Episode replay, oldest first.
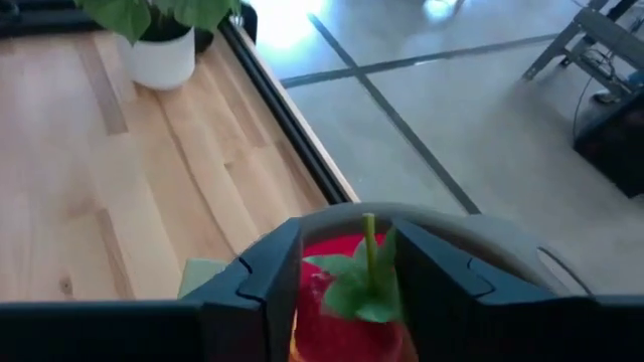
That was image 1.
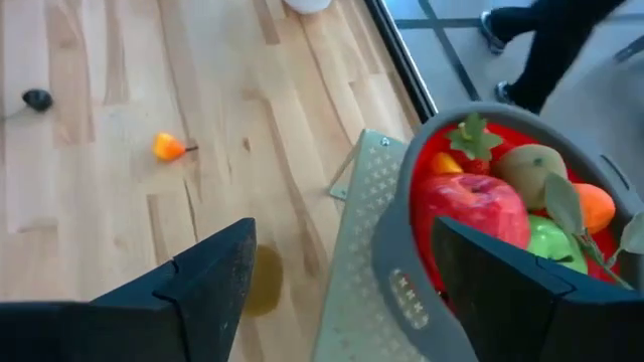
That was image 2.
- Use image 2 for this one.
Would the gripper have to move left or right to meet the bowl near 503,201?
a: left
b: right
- b
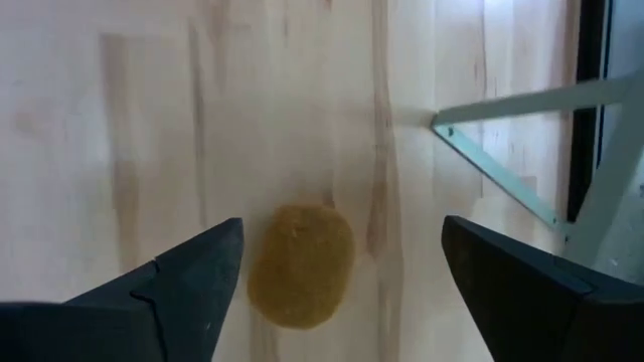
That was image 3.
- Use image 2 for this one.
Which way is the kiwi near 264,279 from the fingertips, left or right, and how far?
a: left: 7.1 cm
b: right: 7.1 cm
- a
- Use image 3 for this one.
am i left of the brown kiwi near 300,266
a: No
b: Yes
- a
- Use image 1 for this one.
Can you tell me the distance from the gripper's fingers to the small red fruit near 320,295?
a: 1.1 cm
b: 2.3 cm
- b
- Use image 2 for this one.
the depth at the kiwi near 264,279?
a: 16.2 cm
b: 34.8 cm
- b
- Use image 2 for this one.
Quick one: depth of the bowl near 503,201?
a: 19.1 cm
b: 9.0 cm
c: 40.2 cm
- a
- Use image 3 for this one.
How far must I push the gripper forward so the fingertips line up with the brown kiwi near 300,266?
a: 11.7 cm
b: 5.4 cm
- b
